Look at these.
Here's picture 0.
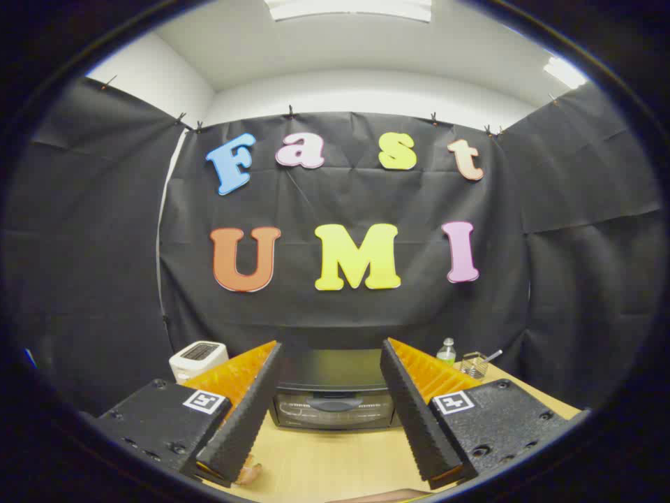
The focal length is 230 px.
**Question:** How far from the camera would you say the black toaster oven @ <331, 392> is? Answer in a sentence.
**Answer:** The camera sees the black toaster oven @ <331, 392> at a depth of 350 mm.

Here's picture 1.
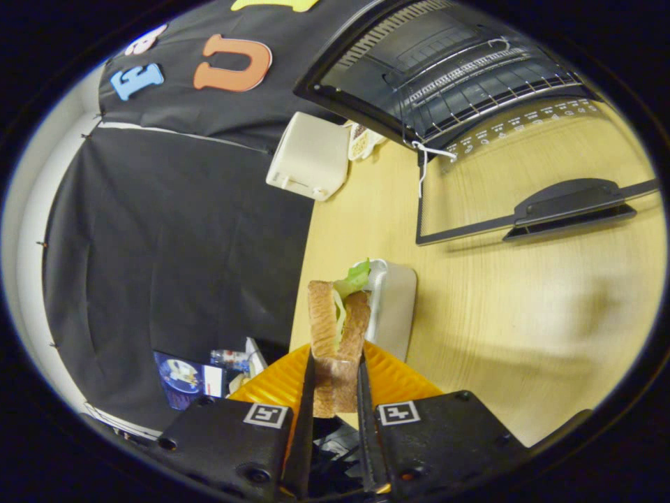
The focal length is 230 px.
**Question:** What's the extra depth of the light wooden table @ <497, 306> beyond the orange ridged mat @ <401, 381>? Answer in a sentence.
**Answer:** The light wooden table @ <497, 306> sits deeper in the scene than the orange ridged mat @ <401, 381>, by 51 mm.

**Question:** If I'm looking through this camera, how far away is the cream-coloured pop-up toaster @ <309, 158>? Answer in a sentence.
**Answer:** In this image, the depth of the cream-coloured pop-up toaster @ <309, 158> is roughly 391 mm.

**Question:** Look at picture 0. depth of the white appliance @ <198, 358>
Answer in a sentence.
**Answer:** The depth of the white appliance @ <198, 358> is 488 mm.

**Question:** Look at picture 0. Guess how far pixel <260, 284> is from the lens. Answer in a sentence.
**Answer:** The distance from the camera to pixel <260, 284> is 877 mm.

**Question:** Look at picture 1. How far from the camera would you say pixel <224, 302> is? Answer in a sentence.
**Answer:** Pixel <224, 302> has a depth from the camera of 908 mm.

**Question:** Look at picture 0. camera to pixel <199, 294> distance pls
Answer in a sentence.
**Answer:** The camera depth at pixel <199, 294> is 837 mm.

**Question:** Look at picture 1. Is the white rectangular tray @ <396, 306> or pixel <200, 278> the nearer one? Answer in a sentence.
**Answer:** Of the white rectangular tray @ <396, 306> and pixel <200, 278>, the one in front from the camera's view is the white rectangular tray @ <396, 306>.

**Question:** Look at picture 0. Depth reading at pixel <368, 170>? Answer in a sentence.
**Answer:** Seen from the camera, pixel <368, 170> lies at a depth of 1024 mm.

